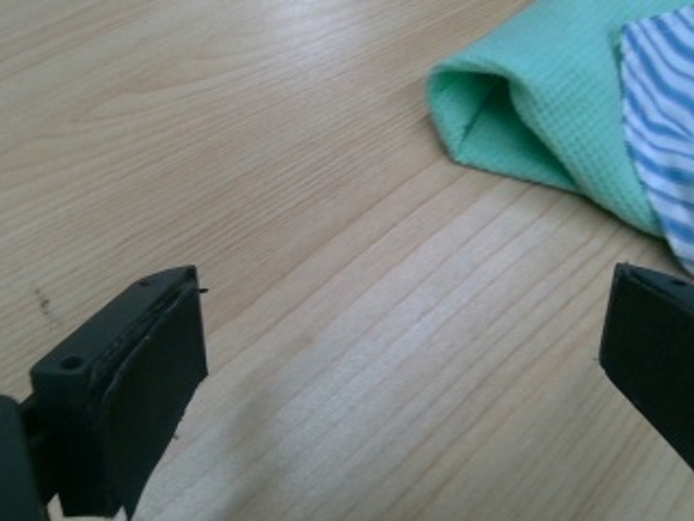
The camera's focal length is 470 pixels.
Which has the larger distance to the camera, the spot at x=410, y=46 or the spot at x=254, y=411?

The spot at x=410, y=46.

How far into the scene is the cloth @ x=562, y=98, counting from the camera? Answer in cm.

14.9 cm.

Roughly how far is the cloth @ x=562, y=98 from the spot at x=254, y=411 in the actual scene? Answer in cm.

13.4 cm.

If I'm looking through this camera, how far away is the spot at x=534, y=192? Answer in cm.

16.3 cm.

